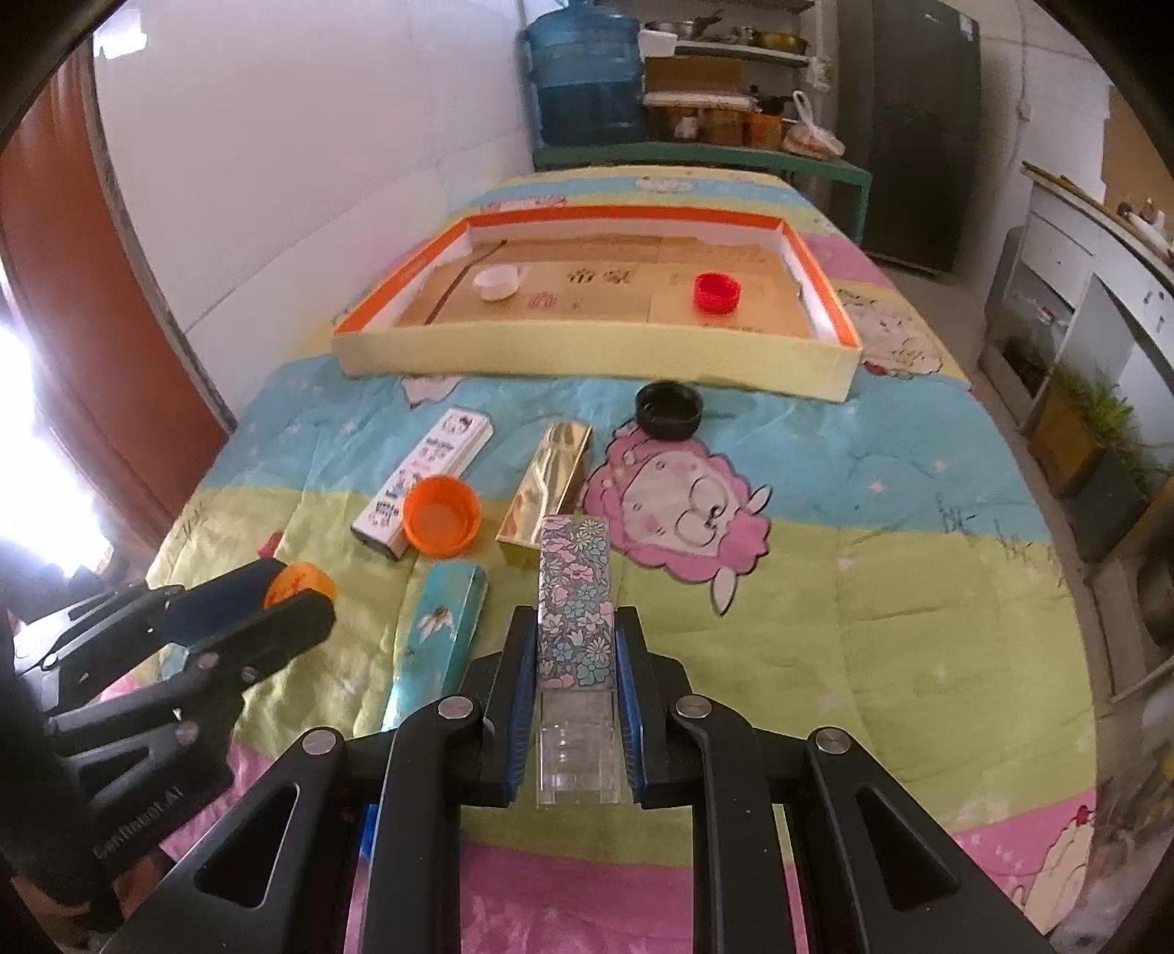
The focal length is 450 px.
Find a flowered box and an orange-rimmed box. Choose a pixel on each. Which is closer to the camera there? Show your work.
Flowered box: at (577, 630), depth ≈ 11.1 cm
Orange-rimmed box: at (613, 310), depth ≈ 26.7 cm
Compare the depths: 11.1 < 26.7
Answer: flowered box
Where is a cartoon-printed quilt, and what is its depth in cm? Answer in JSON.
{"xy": [853, 564], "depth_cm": 14.9}
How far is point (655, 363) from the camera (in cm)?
21.4
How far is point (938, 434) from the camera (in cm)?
18.6
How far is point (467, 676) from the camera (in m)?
0.091
